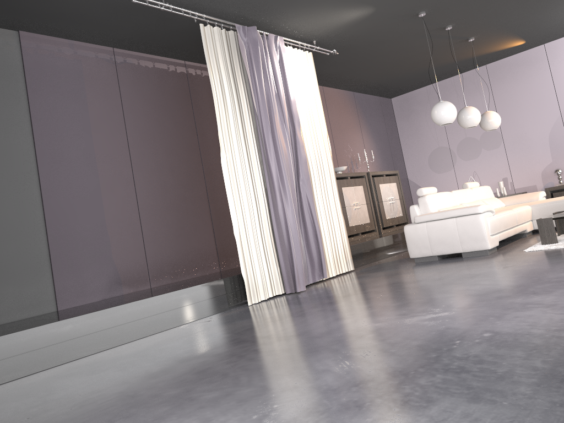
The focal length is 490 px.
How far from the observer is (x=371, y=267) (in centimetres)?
605

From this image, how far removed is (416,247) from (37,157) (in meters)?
4.10

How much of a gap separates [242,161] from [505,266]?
262 centimetres

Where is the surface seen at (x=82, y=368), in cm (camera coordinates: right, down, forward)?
(-129, 117, 316)

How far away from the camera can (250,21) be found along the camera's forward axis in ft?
17.8

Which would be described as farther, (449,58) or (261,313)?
(449,58)

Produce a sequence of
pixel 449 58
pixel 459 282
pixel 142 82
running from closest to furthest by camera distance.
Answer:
pixel 459 282
pixel 142 82
pixel 449 58

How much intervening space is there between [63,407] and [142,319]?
164cm

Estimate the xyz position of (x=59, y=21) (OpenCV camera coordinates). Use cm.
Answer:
(-214, -159, 469)

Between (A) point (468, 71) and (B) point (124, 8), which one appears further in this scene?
(A) point (468, 71)

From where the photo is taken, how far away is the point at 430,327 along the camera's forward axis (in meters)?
2.55

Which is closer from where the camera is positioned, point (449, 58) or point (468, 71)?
point (449, 58)

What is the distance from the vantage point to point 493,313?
8.56 feet

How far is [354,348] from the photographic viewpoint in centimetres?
241

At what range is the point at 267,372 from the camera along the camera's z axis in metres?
2.29

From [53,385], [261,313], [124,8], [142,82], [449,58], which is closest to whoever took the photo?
[53,385]

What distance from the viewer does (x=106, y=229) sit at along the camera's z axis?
16.3 ft

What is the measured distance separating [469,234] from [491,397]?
3.93m

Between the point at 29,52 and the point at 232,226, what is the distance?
298 cm

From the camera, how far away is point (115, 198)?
5.12 metres

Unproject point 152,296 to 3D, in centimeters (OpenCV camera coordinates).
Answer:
(-110, 92, 415)

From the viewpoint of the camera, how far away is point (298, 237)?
16.6 feet

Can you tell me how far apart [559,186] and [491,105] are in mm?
1943
